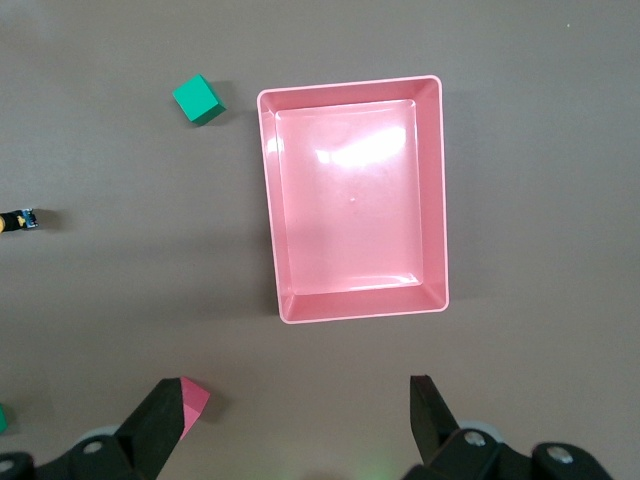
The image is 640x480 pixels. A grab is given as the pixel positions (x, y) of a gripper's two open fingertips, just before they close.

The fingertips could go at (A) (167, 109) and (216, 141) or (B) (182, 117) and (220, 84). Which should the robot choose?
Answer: B

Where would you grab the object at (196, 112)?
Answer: [[182, 115], [222, 88]]

